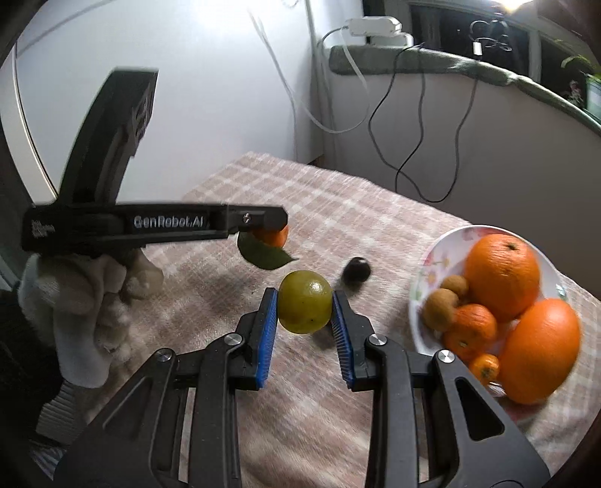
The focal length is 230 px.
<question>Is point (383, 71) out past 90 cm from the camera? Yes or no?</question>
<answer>No.</answer>
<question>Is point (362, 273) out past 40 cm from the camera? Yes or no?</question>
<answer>No.</answer>
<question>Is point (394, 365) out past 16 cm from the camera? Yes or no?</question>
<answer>No.</answer>
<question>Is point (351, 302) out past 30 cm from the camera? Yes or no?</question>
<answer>No.</answer>
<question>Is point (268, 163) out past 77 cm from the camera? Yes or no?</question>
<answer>No.</answer>
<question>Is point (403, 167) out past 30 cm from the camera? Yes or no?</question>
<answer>Yes.</answer>
